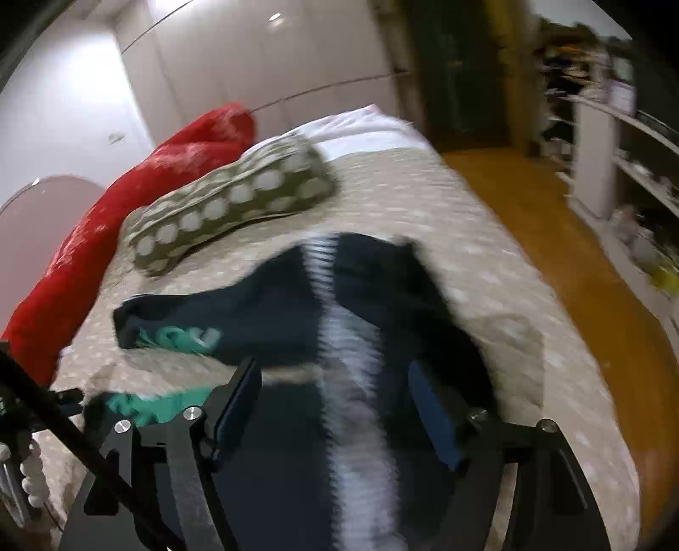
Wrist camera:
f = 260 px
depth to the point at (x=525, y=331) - 0.162 m
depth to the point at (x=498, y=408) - 0.134 m
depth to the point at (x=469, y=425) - 0.066 m
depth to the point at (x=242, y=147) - 1.071 m
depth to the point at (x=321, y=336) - 0.196 m
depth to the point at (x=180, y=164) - 0.714 m
